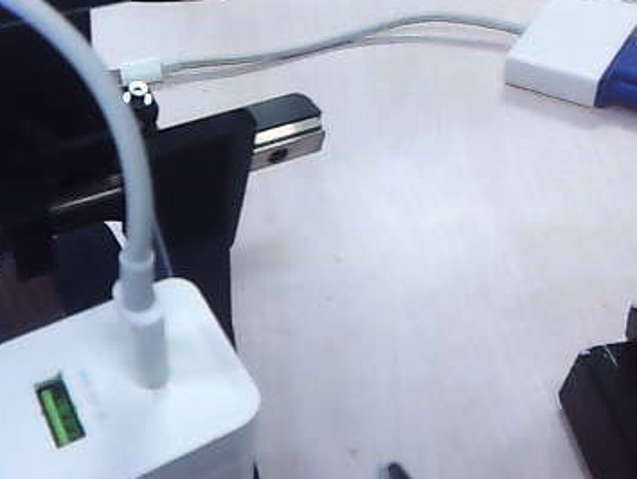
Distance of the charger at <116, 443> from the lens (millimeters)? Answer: 136 millimeters
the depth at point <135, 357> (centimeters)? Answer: 14.0 centimeters
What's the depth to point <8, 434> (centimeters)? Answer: 13.7 centimeters
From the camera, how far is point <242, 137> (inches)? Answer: 8.0 inches
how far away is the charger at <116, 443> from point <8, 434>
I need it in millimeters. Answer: 18 millimeters
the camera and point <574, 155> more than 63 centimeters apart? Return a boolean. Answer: false
